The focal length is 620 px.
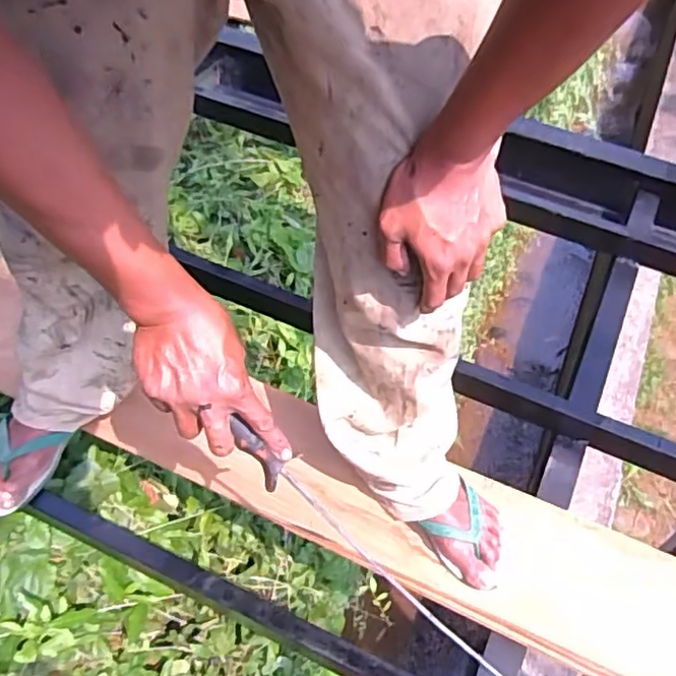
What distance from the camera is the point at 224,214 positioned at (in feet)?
5.624

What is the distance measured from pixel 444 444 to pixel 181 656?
74.3 cm

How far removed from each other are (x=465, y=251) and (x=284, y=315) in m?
0.639

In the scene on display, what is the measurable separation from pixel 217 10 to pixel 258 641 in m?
1.127

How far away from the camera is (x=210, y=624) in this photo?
3.913 feet

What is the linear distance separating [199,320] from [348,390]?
0.289 metres

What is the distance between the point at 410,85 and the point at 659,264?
1.072 m

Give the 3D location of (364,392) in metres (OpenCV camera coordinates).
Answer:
(0.034, 0.072, 0.773)

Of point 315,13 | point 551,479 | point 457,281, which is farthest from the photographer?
point 551,479

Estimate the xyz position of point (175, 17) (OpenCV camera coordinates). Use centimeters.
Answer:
(-12.6, -24.8, 53.0)

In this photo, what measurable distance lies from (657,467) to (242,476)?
0.677 meters

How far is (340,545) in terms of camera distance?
84.4 cm

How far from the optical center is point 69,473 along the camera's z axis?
1.088 metres

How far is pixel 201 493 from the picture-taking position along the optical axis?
124.1cm

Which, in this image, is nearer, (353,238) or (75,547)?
(353,238)

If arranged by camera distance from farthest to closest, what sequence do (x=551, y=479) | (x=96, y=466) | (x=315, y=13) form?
(x=96, y=466)
(x=551, y=479)
(x=315, y=13)

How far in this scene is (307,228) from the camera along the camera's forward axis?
177.0 cm

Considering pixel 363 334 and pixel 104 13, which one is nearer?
pixel 104 13

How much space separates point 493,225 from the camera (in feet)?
1.795

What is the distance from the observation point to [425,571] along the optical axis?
0.813 metres

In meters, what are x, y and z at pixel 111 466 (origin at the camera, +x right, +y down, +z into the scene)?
(-0.407, 0.237, 1.128)

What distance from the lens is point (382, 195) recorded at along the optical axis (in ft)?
1.800

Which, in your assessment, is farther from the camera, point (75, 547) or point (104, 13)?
point (75, 547)
